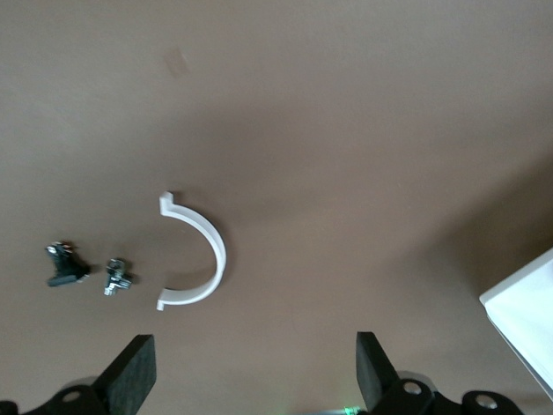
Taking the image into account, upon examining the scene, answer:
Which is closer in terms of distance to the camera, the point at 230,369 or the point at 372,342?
the point at 372,342

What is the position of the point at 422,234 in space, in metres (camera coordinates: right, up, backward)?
(0.203, -0.038, -0.472)

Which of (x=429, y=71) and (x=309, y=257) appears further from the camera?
(x=309, y=257)

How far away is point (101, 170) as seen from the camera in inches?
18.06

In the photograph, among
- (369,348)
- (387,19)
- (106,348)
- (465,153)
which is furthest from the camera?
(106,348)

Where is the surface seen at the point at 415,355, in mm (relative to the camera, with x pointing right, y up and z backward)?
(233, -249, -564)

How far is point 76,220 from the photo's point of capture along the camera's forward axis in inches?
19.40

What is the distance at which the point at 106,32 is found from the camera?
388 millimetres

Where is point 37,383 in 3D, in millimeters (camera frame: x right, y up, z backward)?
(-456, -336, -645)

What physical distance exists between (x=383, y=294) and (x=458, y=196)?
0.181 m

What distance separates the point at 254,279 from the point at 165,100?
0.281 meters

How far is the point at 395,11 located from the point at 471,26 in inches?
3.31

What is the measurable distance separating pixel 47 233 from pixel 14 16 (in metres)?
0.282

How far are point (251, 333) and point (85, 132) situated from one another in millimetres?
388

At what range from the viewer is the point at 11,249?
0.520 m

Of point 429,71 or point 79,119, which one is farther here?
point 79,119

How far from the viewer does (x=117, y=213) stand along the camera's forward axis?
48.4 cm

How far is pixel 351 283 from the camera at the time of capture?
1.677 ft

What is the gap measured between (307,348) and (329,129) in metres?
0.366

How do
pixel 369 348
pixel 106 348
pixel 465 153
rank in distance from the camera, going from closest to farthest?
pixel 369 348, pixel 465 153, pixel 106 348

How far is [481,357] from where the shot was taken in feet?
1.830

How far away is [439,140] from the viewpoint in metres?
0.417

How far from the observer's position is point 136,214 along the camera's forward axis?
483 mm
